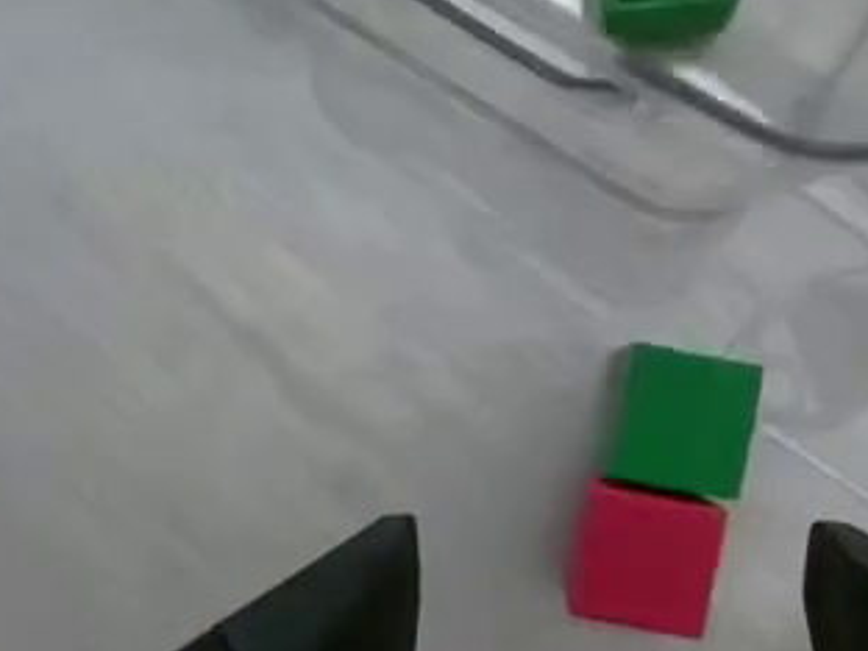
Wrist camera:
Query: From this photo, how wide is the red cube at (646, 535)? No need to be exact. Spell it out.
Result: Three centimetres
Query: Does the width of the green cube at (685, 424) exceed 4 centimetres?
Result: No
Query: At what distance from the camera does the red cube at (646, 535) appear? No need to be exact. Spell it out.
Result: Twenty centimetres
